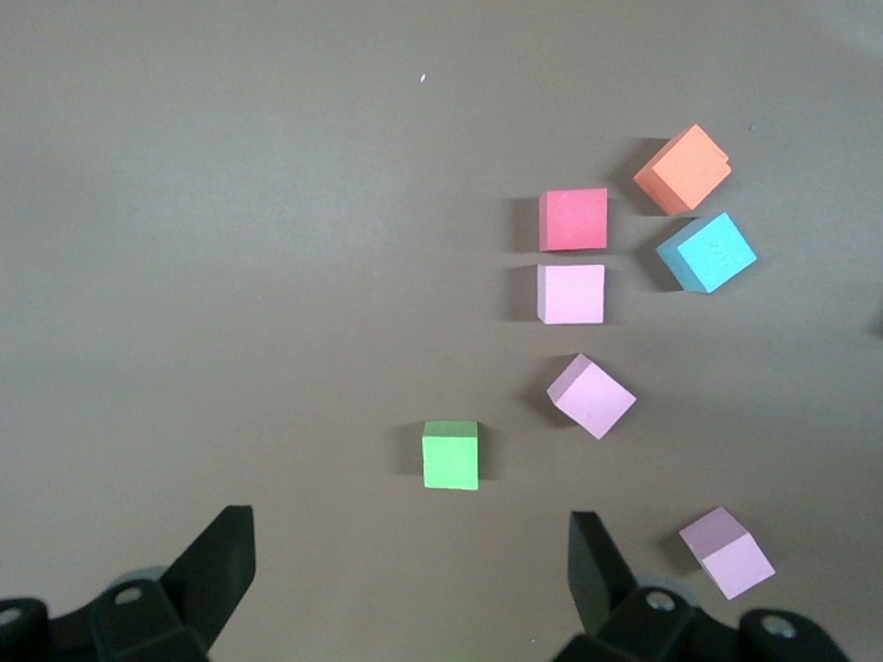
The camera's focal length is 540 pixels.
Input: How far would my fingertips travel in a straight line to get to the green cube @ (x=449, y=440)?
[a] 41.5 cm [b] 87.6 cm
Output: [a] 41.5 cm
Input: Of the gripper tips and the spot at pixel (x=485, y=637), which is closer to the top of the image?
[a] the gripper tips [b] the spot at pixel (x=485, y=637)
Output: [a] the gripper tips
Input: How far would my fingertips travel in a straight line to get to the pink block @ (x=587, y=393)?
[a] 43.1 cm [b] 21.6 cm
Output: [a] 43.1 cm
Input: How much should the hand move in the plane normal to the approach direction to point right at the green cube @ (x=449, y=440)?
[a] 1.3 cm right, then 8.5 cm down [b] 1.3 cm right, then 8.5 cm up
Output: [a] 1.3 cm right, then 8.5 cm down
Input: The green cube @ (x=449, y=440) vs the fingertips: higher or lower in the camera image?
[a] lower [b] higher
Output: [b] higher
